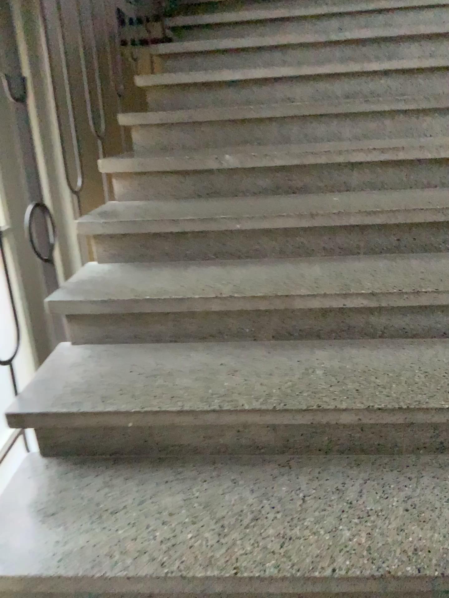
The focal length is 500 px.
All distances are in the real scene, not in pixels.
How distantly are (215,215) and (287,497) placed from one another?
0.97 meters

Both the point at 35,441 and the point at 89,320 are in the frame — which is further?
the point at 89,320

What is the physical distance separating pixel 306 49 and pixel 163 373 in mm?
2052

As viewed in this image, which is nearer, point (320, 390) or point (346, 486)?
point (346, 486)

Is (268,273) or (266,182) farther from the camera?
(266,182)

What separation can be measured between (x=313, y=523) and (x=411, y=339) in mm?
634

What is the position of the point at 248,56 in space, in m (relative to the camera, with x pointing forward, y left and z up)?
(2.66, -0.13, 1.26)

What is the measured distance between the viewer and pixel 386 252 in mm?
1642

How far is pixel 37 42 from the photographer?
2.18 m

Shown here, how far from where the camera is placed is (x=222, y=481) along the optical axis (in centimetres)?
117

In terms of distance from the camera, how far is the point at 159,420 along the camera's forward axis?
1164mm

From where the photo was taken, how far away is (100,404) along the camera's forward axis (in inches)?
47.8

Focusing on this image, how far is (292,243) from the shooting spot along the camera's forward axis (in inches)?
65.4

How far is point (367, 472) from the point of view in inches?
45.8

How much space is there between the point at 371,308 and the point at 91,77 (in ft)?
7.08

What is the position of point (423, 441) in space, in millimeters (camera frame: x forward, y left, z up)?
(1210, -485, -362)

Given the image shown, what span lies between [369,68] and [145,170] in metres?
1.22

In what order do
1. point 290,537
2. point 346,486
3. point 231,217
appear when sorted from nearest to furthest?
1. point 290,537
2. point 346,486
3. point 231,217

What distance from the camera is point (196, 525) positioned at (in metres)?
1.03

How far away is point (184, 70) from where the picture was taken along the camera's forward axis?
103 inches

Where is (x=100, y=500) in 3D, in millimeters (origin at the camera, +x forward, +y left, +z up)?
(1128, 278, -470)

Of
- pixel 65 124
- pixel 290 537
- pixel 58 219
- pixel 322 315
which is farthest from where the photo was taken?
pixel 65 124

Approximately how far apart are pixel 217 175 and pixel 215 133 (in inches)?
11.5
